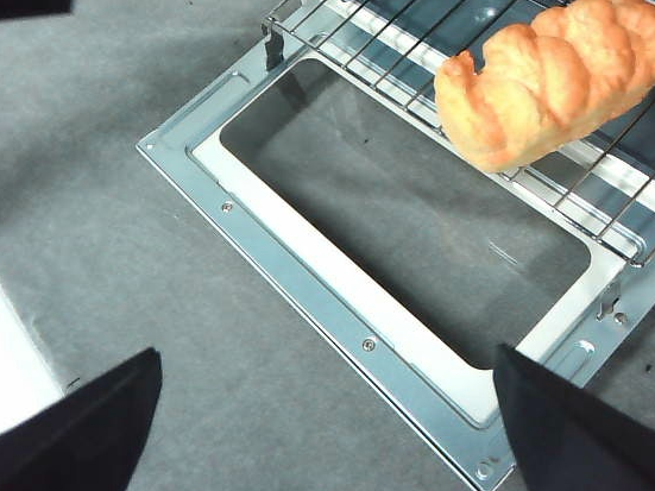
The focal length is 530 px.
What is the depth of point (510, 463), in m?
0.252
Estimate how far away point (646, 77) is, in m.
0.226
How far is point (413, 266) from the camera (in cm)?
33.0
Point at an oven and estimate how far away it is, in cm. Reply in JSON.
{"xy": [424, 260], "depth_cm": 33.0}
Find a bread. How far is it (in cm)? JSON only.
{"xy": [564, 73], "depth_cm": 21.9}
